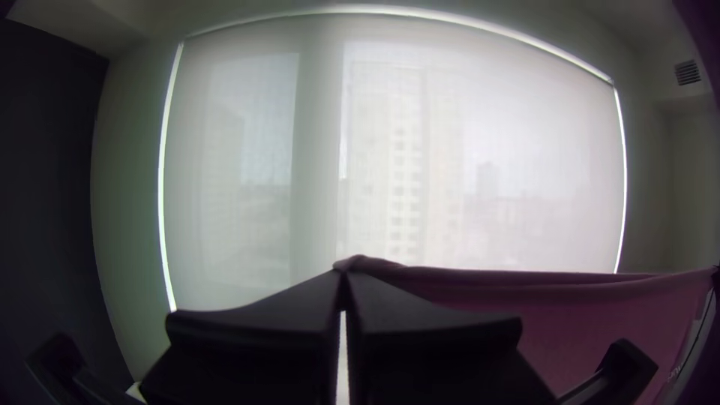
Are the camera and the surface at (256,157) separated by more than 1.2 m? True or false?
false
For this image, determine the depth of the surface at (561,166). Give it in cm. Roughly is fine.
61 cm
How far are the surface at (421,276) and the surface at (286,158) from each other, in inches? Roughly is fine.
25 in
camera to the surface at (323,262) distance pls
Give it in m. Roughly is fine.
0.72 m
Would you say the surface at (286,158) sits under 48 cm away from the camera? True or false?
false
